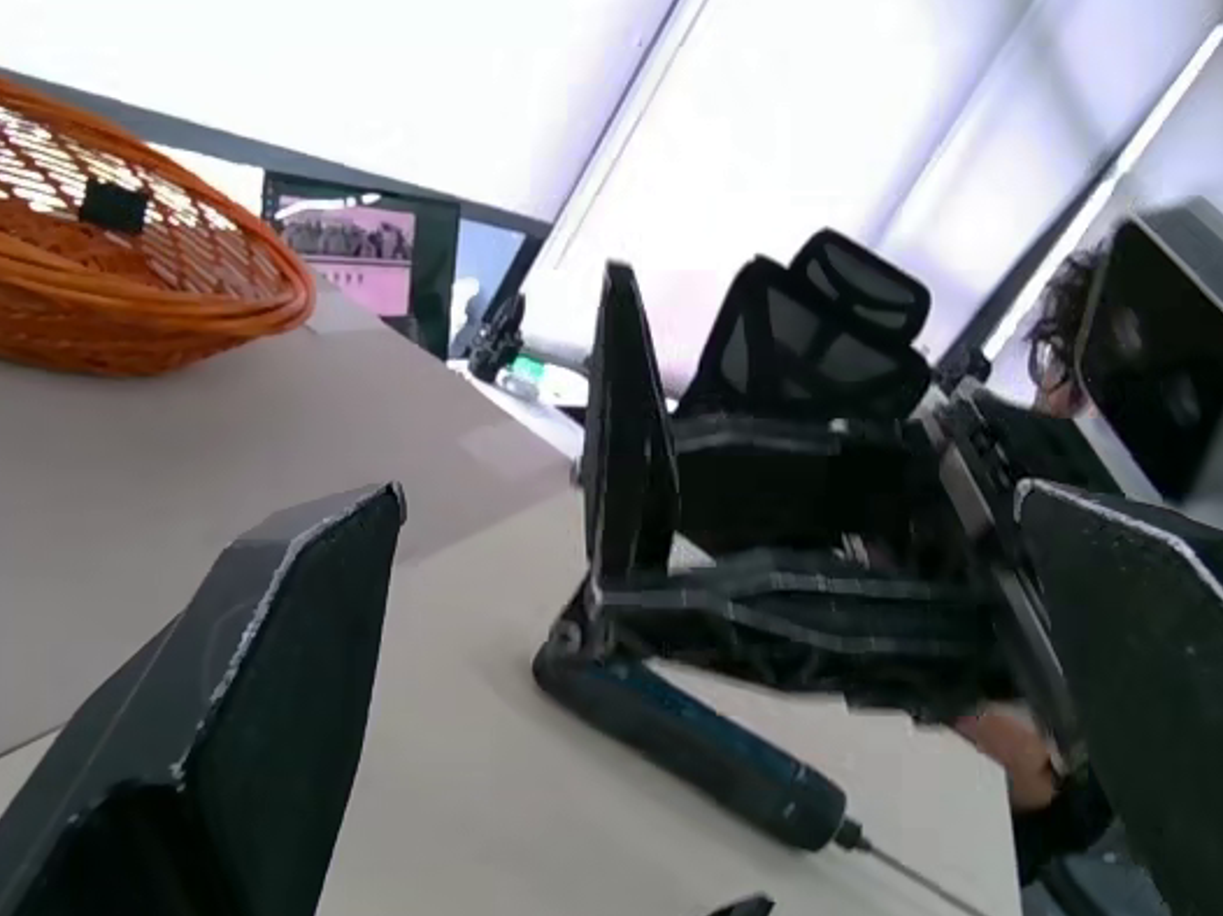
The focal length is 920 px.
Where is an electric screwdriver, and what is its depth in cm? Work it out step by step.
Position in the image: (691, 740)
Edge pixels: (746, 820), (785, 754)
Span in pixels = sqrt((785 - 746)^2 + (820 - 754)^2) = 77 px
Physical span: about 3.8 cm
Distance = focal length * physical span / span in pixels = 920 * 3.8 / 77 = 45.4 cm
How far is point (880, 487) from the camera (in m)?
0.197
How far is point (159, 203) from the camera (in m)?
0.621
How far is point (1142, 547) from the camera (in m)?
0.080
